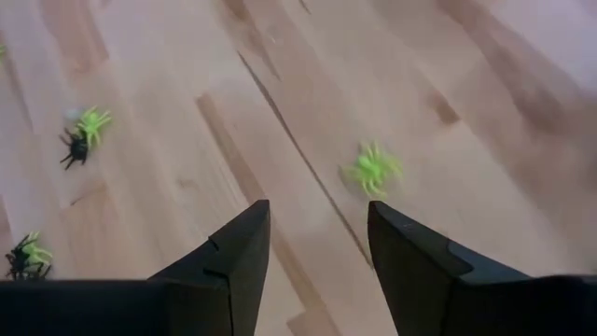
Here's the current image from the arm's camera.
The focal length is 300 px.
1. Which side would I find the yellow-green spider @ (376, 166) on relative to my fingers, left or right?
right
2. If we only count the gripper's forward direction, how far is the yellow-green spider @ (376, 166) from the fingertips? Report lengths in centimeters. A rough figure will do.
7 cm
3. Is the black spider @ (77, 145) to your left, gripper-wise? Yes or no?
yes
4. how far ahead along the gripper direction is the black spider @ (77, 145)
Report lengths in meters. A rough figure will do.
0.12 m
